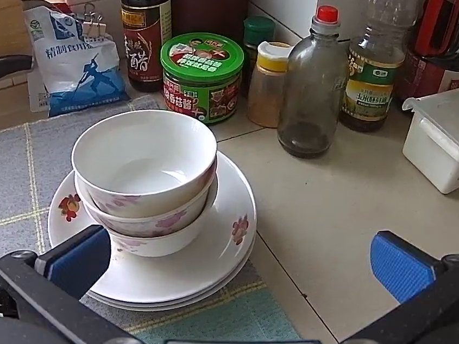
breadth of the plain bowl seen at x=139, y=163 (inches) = 4.3
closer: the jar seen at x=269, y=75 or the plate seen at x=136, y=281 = plate
